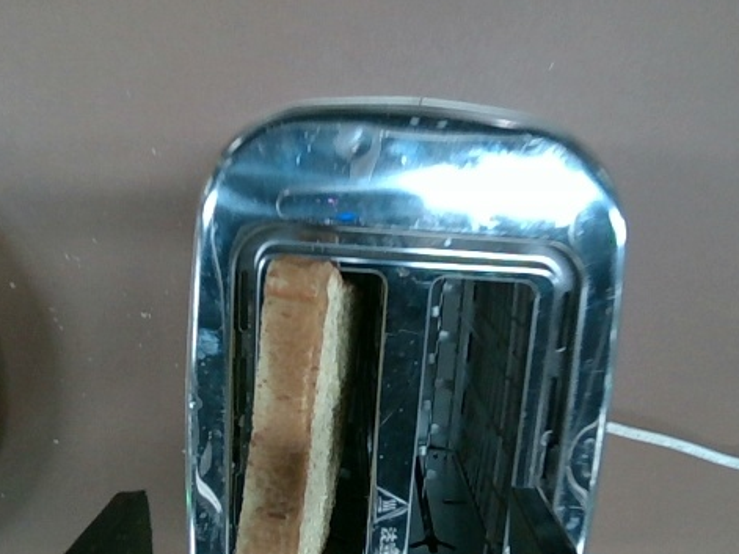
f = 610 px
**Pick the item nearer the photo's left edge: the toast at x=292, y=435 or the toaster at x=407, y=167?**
The toast

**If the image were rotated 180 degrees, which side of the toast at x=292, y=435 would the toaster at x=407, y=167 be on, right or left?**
Left

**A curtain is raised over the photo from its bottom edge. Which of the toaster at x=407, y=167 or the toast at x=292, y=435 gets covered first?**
The toast

